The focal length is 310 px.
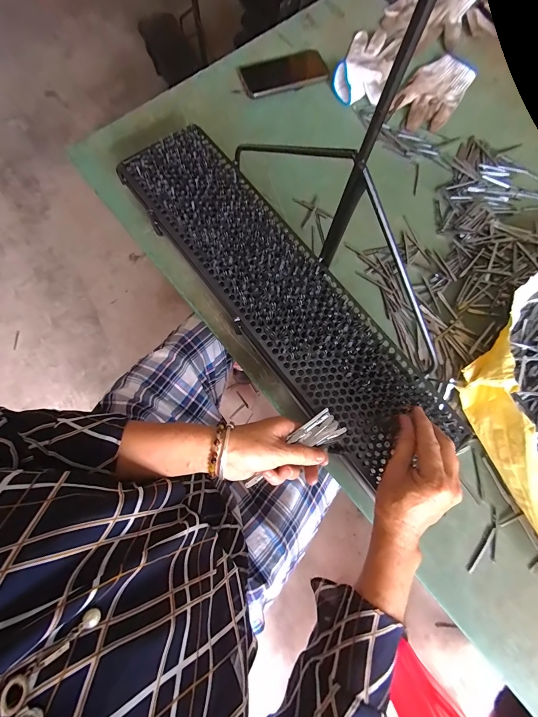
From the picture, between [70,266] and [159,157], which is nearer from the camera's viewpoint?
[159,157]

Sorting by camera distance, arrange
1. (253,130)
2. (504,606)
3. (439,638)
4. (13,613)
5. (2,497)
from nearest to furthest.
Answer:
1. (13,613)
2. (2,497)
3. (504,606)
4. (253,130)
5. (439,638)

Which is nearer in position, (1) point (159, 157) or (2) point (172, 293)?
(1) point (159, 157)

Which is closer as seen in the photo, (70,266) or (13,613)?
(13,613)

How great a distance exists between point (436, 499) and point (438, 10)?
93.1 centimetres

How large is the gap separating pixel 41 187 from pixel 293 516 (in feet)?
5.060

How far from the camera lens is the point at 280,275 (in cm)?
41.8

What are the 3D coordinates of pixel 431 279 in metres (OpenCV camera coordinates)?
(0.267, -0.130, 0.512)

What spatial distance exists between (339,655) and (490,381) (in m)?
0.351

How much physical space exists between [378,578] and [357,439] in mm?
139

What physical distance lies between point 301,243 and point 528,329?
1.170 ft

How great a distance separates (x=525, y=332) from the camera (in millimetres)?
458

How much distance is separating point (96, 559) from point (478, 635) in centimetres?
47.8

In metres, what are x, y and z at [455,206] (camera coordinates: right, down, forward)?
(0.324, -0.264, 0.540)

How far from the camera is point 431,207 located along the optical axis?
1.801 feet

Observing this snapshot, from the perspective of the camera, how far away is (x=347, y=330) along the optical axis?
15.88 inches

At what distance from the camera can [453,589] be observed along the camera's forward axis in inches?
16.19

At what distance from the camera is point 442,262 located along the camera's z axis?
51.3 centimetres

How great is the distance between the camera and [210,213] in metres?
0.441

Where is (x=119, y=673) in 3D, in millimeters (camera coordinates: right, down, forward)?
(-91, 191, 189)

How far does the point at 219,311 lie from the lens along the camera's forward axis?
0.492 meters

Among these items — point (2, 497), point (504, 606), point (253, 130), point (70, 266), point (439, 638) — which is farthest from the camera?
point (70, 266)

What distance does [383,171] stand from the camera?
567 mm
